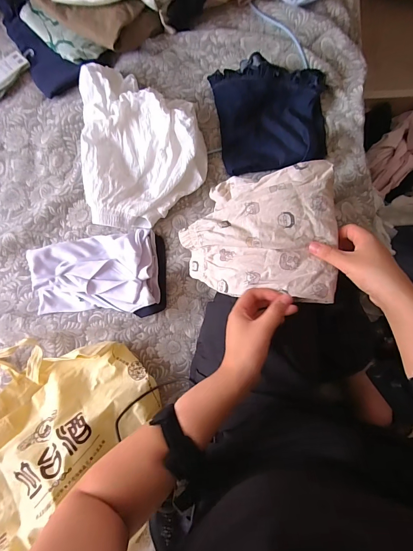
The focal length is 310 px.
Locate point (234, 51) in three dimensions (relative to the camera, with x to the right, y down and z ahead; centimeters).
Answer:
(5.6, -45.3, 62.5)

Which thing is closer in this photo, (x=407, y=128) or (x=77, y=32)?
(x=77, y=32)

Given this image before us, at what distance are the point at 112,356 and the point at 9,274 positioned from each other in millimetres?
278

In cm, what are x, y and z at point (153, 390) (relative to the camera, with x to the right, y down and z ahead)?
(-9.4, 20.4, 54.8)

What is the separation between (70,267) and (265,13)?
2.087 ft

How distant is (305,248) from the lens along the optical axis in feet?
1.399

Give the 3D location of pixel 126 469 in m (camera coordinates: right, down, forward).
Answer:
(-0.083, 0.200, 0.319)

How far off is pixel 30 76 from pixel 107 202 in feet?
1.166

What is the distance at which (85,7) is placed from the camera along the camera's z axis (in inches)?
23.21

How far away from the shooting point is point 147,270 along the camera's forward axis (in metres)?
0.553

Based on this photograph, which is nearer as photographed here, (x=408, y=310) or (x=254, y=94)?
(x=408, y=310)

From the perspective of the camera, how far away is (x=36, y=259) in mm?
578

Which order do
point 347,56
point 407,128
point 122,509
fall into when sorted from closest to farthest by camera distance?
point 122,509 < point 347,56 < point 407,128

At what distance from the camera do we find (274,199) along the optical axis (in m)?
0.437

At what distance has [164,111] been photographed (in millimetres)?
545

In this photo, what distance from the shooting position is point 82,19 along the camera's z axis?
58.8 centimetres

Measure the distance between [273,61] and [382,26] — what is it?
3.366 feet

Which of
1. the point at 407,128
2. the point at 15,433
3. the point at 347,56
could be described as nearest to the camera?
the point at 15,433

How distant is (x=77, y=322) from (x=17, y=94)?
49.8cm

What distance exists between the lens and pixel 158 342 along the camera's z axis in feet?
1.921

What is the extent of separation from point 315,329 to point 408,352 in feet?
0.571

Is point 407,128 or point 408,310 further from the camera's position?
point 407,128

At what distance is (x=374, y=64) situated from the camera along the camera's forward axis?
132.5cm
